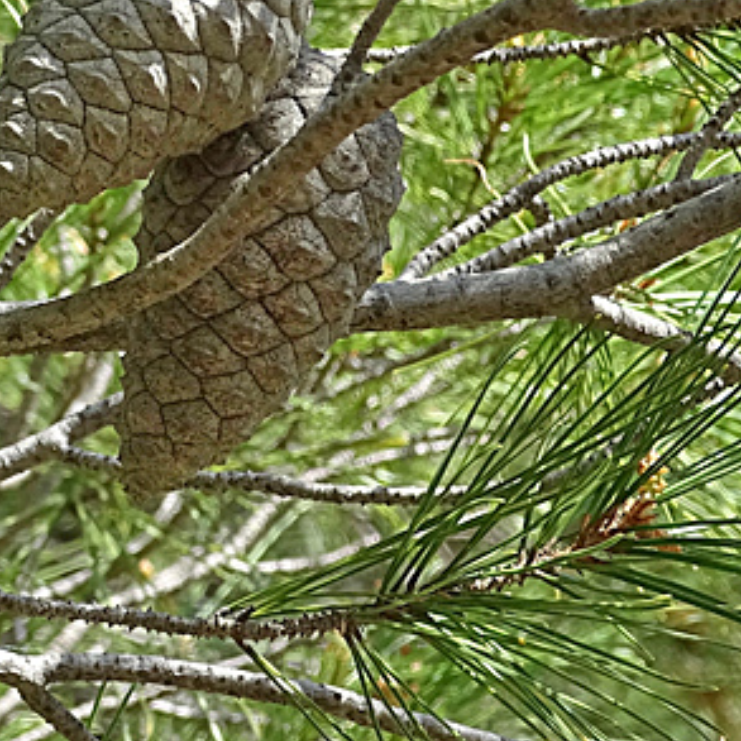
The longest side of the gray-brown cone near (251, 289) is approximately four inches.
